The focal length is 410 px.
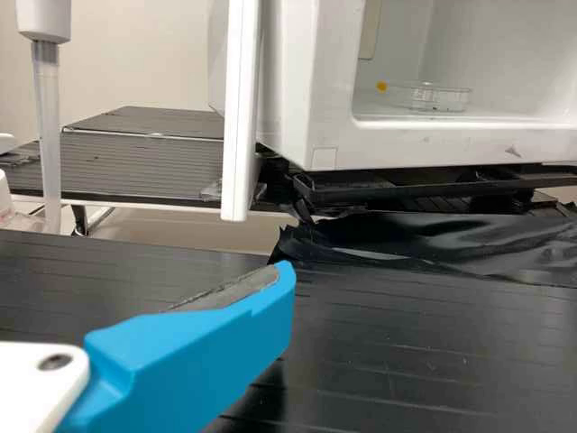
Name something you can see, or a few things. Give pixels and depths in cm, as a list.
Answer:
- white box-like chamber [315,136]: 28.4 cm

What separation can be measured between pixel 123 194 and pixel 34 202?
0.255 ft

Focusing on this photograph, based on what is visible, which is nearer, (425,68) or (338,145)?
(338,145)

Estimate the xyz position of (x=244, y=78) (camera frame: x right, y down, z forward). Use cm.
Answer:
(-3.1, -9.7, 28.9)

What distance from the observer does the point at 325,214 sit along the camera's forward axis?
0.356m

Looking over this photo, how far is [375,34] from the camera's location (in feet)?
1.793

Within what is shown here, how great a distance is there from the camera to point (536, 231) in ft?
1.182

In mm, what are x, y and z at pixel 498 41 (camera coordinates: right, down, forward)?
(236, -195, 459)

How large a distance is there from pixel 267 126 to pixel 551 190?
31.6 centimetres

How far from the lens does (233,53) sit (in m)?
0.286

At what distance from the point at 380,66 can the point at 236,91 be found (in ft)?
1.119

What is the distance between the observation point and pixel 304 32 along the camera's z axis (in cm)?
26.5

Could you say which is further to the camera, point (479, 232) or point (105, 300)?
point (479, 232)

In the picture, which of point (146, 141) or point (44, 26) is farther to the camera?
point (146, 141)

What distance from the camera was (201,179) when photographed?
403 mm

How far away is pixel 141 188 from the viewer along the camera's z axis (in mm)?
364

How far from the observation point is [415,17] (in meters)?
0.547
